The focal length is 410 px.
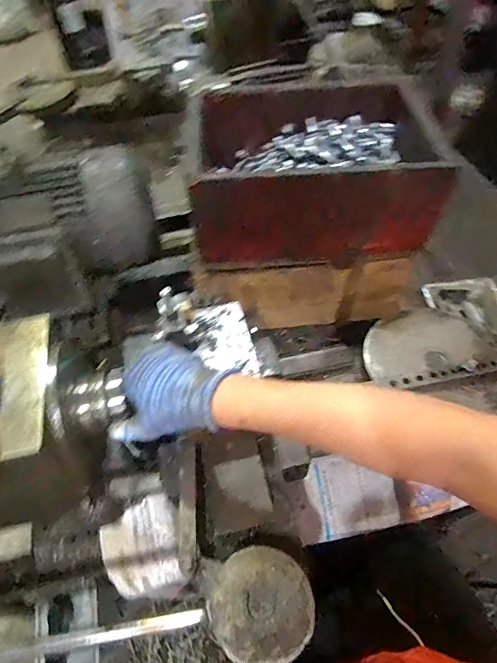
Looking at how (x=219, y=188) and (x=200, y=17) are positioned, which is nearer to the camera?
(x=219, y=188)

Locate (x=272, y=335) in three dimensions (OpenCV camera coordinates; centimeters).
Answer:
(4.5, 1.0, 77.2)

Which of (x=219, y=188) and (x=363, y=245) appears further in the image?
(x=363, y=245)

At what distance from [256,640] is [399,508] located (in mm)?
304

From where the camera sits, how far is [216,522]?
445 mm

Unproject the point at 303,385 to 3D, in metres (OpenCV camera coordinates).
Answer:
(0.047, 0.047, 0.350)

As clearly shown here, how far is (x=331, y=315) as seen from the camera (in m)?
0.76

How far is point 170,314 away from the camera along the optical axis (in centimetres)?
50.5

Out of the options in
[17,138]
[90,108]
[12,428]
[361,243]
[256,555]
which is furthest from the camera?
[17,138]

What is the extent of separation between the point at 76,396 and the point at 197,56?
1.07 m

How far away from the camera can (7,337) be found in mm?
428

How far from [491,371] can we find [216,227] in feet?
1.38

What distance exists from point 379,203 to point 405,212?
4.3 cm

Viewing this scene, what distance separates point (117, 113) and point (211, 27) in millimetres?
327

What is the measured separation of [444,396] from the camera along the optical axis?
54.5 cm

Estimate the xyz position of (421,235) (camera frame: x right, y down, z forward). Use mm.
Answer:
(250, -138, 611)

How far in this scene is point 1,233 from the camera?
1.873ft

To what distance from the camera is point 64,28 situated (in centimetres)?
224.3

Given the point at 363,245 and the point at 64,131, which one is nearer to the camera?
the point at 363,245

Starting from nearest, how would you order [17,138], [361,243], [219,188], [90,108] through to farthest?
1. [219,188]
2. [361,243]
3. [90,108]
4. [17,138]

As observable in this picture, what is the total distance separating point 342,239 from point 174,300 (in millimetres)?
268

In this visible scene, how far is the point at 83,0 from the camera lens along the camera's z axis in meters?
2.19

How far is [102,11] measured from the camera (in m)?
2.22
